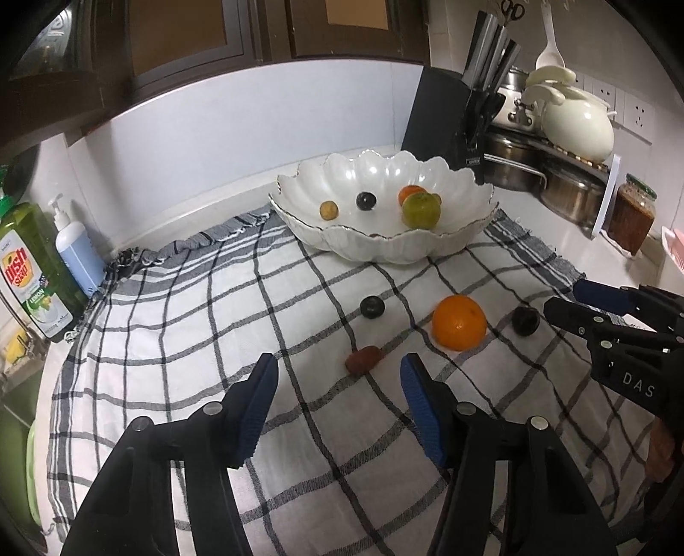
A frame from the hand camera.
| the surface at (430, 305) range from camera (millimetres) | 238 |
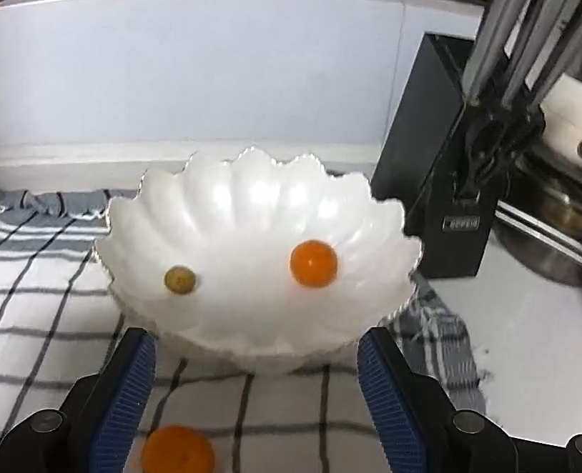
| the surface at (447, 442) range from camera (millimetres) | 72 |
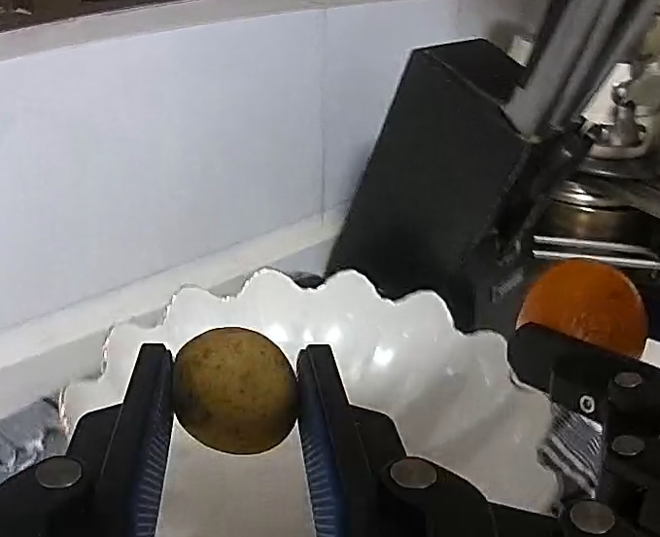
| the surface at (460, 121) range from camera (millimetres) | 368 |
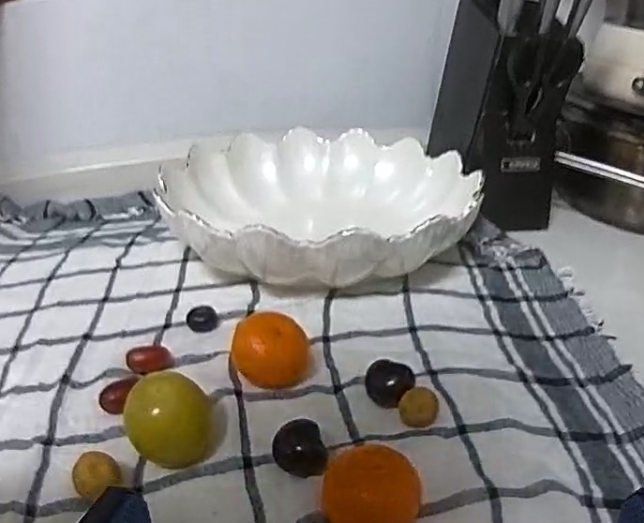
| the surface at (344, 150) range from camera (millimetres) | 616 |
